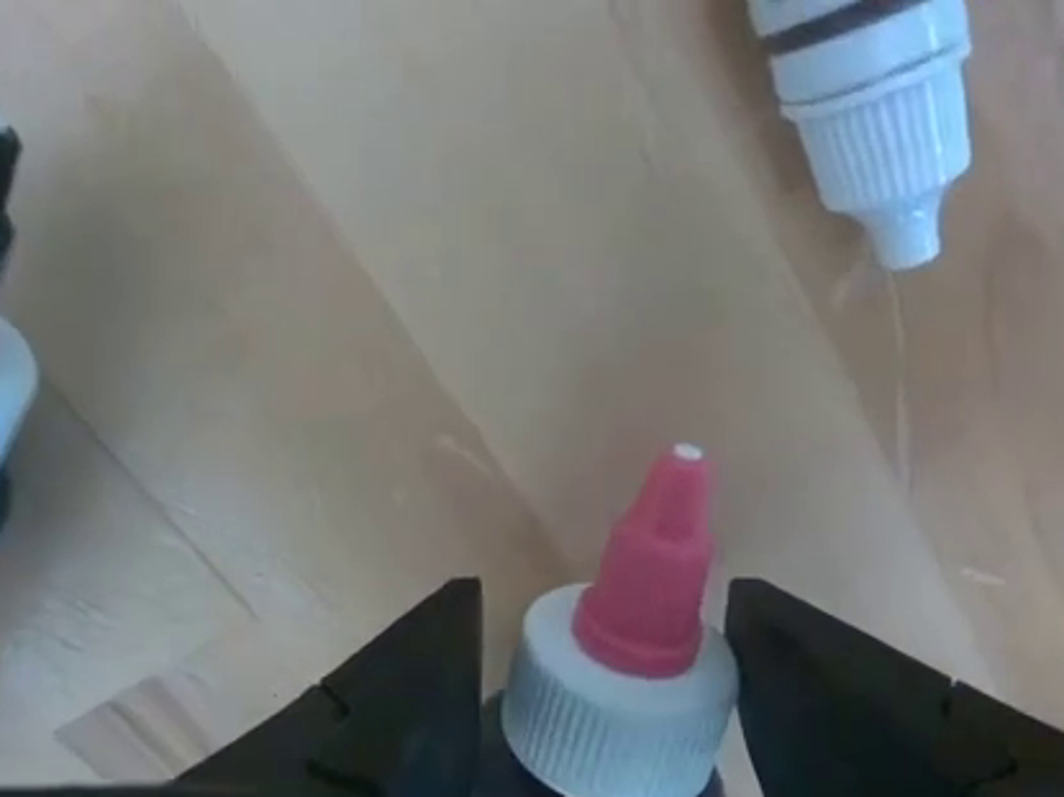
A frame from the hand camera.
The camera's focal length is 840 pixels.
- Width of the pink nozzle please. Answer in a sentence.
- I'd estimate 11 millimetres.
